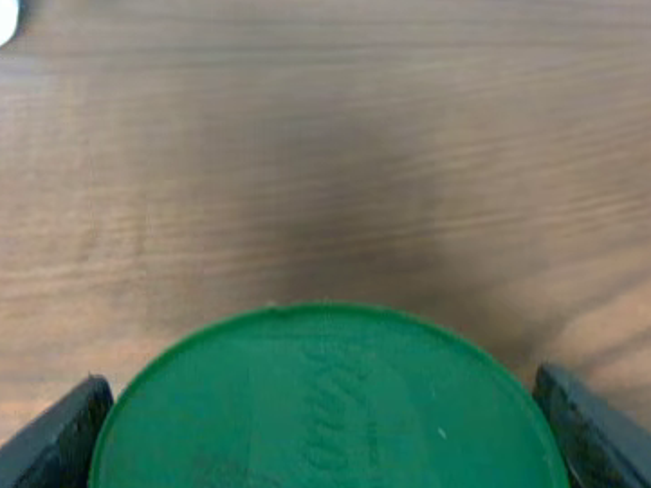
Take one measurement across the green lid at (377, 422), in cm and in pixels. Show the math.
Physical size: about 5.7 cm
Edges: (107, 422), (545, 422)
Size in the image = 545 - 107 = 438 px
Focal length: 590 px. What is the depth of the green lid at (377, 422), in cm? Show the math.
Distance = focal length * physical size / size in the image = 590 * 5.7 / 438 = 7.7 cm
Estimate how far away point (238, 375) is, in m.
0.080
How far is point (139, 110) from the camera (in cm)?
30.0
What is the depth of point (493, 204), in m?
0.294
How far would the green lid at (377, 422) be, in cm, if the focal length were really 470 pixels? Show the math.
Distance = focal length * physical size / size in the image = 470 * 5.7 / 438 = 6.1 cm
